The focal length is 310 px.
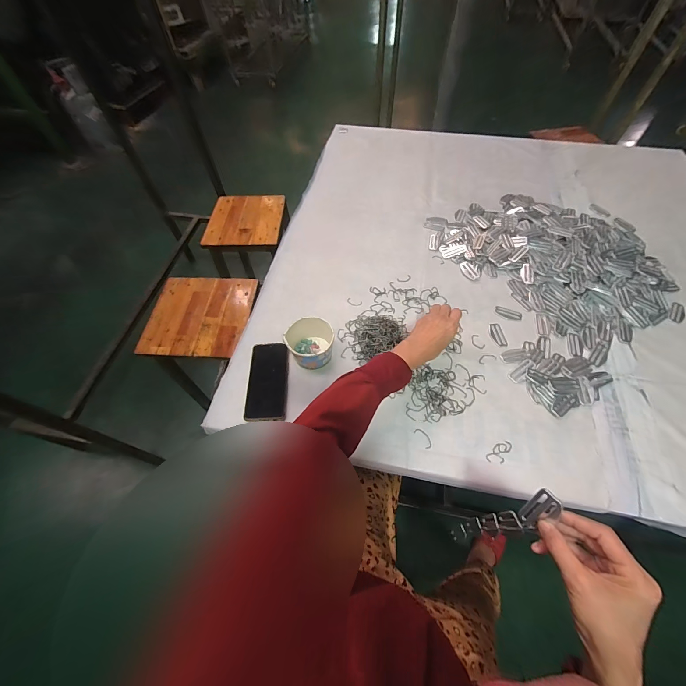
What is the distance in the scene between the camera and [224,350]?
2.804 ft

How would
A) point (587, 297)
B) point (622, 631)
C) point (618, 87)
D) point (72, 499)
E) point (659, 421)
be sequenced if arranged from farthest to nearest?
point (618, 87) > point (72, 499) > point (587, 297) > point (659, 421) > point (622, 631)

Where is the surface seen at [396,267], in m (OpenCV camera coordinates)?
(0.139, -0.195, 0.789)

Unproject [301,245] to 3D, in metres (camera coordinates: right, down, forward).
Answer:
(-0.112, -0.261, 0.820)

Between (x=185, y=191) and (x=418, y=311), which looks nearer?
(x=418, y=311)

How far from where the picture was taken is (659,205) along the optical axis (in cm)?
87.3

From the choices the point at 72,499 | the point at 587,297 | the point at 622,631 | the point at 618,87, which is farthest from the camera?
the point at 618,87

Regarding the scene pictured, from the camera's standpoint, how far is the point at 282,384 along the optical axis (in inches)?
24.21

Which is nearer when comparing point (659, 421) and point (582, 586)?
point (582, 586)

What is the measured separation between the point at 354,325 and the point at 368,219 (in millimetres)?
382

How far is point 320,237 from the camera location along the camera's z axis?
2.775ft

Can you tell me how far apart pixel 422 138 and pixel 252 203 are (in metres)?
0.694

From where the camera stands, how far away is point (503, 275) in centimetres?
75.9

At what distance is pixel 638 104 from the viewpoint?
1355 mm

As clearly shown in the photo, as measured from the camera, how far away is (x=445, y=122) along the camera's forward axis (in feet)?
7.604

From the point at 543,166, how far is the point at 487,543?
1310 millimetres

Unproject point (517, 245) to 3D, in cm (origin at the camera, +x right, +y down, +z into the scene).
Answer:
(44.3, -24.8, 77.7)

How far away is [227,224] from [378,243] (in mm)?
635

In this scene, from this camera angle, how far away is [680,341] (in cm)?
65.9

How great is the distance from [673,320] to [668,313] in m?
0.018

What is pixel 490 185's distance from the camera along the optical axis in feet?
3.177

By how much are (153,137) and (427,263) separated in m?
1.791
